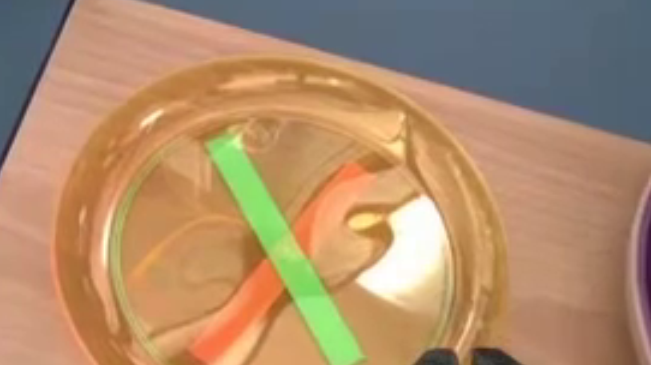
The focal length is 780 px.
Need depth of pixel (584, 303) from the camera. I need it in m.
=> Around 0.305 m.
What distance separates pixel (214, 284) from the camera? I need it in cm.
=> 27.4 cm or so.
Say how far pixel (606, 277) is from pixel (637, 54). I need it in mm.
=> Just about 193 mm.
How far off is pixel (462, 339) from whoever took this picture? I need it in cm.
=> 27.8 cm from the camera.
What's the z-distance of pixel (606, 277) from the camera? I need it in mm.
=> 313 mm or so.
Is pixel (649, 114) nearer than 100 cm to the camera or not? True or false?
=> True.
